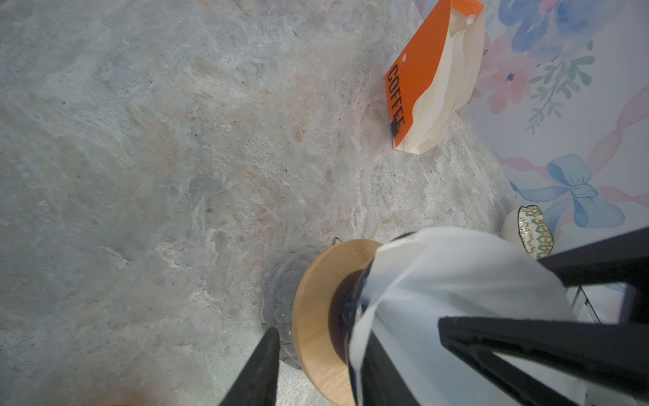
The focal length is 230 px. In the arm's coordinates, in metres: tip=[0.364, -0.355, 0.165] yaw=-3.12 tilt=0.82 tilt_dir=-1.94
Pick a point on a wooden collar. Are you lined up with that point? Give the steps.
Wooden collar: at (315, 309)
Going straight down, the gripper lands at: (260, 302)
Gap right in the image ≈ 0.016 m
Gap up in the image ≈ 0.006 m (as if seen from straight overhead; perspective puts the point's pixel below the landing spot)
Image right, in the arm's axes = (cos(yaw), sin(yaw)) = (cos(-3.12), sin(-3.12)) = (-1.000, -0.022)
Image up, in the arm's axes = (-sin(yaw), cos(yaw)) = (0.022, -1.000)
Move = gap right × image right + gap up × image up = 0.016 × (-1.000, -0.022) + 0.006 × (0.022, -1.000) = (-0.016, -0.006) m
Target = tip + move = (0.364, -0.355) + (-0.016, -0.006) = (0.348, -0.361) m
Distance to move = √((-0.016)² + (-0.006)²) = 0.017 m
Lined up (within 0.02 m)? 0.017 < 0.02, so yes
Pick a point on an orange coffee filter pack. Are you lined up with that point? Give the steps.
Orange coffee filter pack: at (414, 81)
Going straight down, the gripper lands at: (260, 302)
Gap right in the image ≈ 0.181 m
Gap up in the image ≈ 0.263 m
Image right, in the arm's axes = (cos(yaw), sin(yaw)) = (cos(-3.12), sin(-3.12)) = (-1.000, -0.022)
Image up, in the arm's axes = (-sin(yaw), cos(yaw)) = (0.022, -1.000)
Move = gap right × image right + gap up × image up = 0.181 × (-1.000, -0.022) + 0.263 × (0.022, -1.000) = (-0.175, -0.267) m
Target = tip + move = (0.364, -0.355) + (-0.175, -0.267) = (0.189, -0.622) m
Distance to move = √((-0.175)² + (-0.267)²) = 0.319 m
Lined up (within 0.02 m)? 0.319 ≥ 0.02, so no
